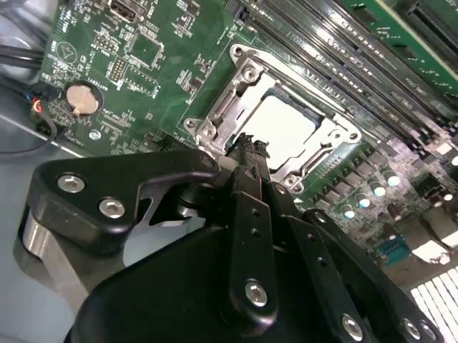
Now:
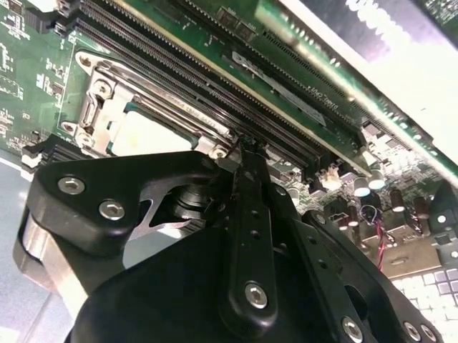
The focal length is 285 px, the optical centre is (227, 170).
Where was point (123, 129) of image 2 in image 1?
[253, 117]
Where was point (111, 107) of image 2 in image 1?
[251, 94]
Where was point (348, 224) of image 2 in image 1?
[443, 199]
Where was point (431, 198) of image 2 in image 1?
out of view
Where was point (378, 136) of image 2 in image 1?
out of view
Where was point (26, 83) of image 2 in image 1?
[167, 81]
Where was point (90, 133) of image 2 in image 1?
[216, 126]
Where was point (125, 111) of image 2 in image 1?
[262, 98]
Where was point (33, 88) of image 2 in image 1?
[171, 85]
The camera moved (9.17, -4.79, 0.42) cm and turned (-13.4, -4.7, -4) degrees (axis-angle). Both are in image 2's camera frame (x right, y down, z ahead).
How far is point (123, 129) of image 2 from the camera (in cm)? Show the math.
Same point in image 1: (253, 117)
Lens distortion: small
With the camera's turn undone = (253, 117) rotated by (13.4, 4.7, 4) degrees = (286, 45)
Disparity in x = 286 − 123 = 163 px
Pixels from centre = 286 − 227 = 59 px
Depth = (focal length × move right − pixels from centre × move ahead) / disparity = (285 × 9.17 − 59 × 0.42) / 163 = (2613.45 − 24.78) / 163 = 2588.67 / 163 = 15.9 cm
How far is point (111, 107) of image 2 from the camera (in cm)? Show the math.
Same point in image 1: (251, 94)
Lens distortion: small
With the camera's turn undone = (251, 94) rotated by (13.4, 4.7, 4) degrees = (287, 18)
Disparity in x = 287 − 111 = 176 px
Pixels from centre = 287 − 227 = 60 px
Depth = (focal length × move right − pixels from centre × move ahead) / disparity = (285 × 9.17 − 60 × 0.42) / 176 = (2613.45 − 25.2) / 176 = 2588.25 / 176 = 14.7 cm
